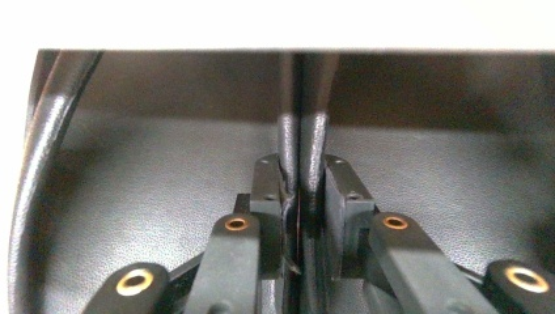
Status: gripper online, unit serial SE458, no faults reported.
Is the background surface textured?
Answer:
Yes, it is.
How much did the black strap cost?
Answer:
I can't tell its price from the photo.
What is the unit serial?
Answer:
SE458
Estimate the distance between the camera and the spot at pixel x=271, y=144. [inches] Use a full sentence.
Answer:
The camera sees the spot at pixel x=271, y=144 at a depth of 4.9 inches.
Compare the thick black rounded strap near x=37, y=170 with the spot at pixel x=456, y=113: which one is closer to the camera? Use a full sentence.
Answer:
Looking at the thick black rounded strap near x=37, y=170 and the spot at pixel x=456, y=113, the camera sits closer to the thick black rounded strap near x=37, y=170.
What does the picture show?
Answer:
A dark gripper with its jaws around thick, shiny black strap-like pieces, in front of a dark, leathery-textured surface.
